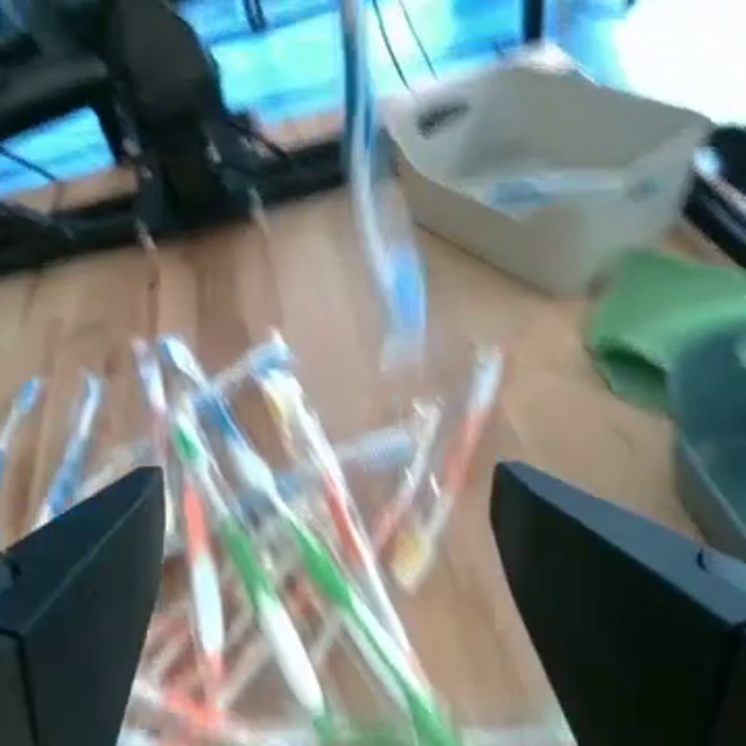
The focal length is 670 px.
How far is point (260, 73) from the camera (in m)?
3.063
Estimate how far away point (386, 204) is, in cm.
59.4
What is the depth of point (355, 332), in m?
0.485
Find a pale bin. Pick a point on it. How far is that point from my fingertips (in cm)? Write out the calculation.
Where the fingertips would meet: pixel (340, 488), depth ≈ 10.9 cm
Pale bin: pixel (554, 166), depth ≈ 55.8 cm
Forward = object depth - fingertip depth = 55.8 - 10.9 = 44.9 cm
Right of the fingertips ≈ 22.2 cm
Down from the fingertips ≈ -19.1 cm
Distance = √(forward² + right² + down²) = √(44.9² + 22.2² + (-19.1)²) = 53.6 cm
